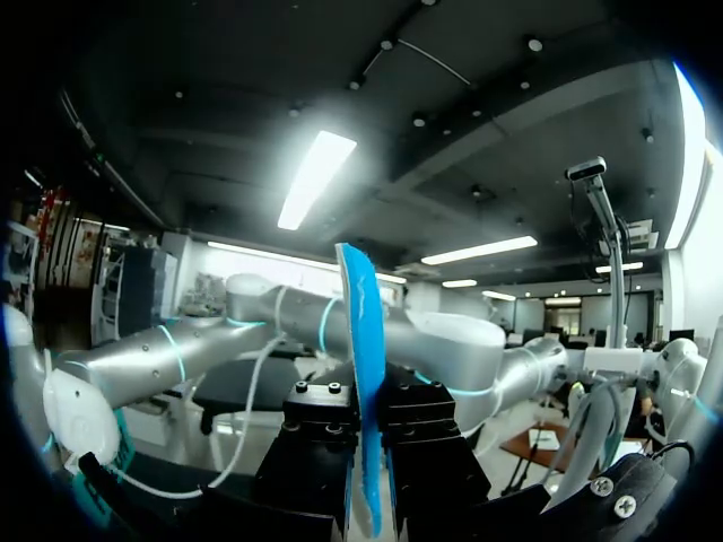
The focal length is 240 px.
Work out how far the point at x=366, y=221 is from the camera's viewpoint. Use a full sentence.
From where the picture was taken, the point at x=366, y=221 is about 503.1 centimeters away.
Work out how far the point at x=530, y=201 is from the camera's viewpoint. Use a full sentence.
From where the picture was taken, the point at x=530, y=201 is about 335.4 centimeters away.
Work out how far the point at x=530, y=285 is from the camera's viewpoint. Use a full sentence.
From where the picture was taken, the point at x=530, y=285 is about 661.9 centimeters away.
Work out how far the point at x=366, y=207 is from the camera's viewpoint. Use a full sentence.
From where the picture was taken, the point at x=366, y=207 is about 388.2 centimeters away.
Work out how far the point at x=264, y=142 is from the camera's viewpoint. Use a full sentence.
From where the picture was taken, the point at x=264, y=142 is about 229.5 centimeters away.
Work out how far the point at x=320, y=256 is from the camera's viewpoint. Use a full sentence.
From where the picture was taken, the point at x=320, y=256 is about 649.2 centimeters away.
